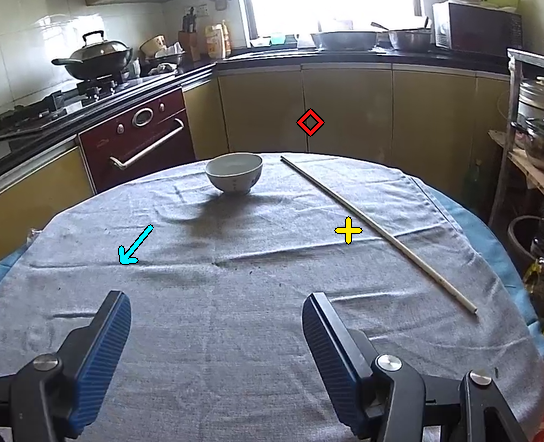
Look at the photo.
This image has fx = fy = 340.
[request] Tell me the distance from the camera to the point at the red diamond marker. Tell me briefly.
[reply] 61.6 inches, roughly.
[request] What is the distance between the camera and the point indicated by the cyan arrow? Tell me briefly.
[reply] The depth is 19.4 inches.
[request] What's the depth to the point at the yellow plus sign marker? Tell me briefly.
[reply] Depth: 20.7 inches.
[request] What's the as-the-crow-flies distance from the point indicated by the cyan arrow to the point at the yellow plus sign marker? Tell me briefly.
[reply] Close to 14.3 inches.
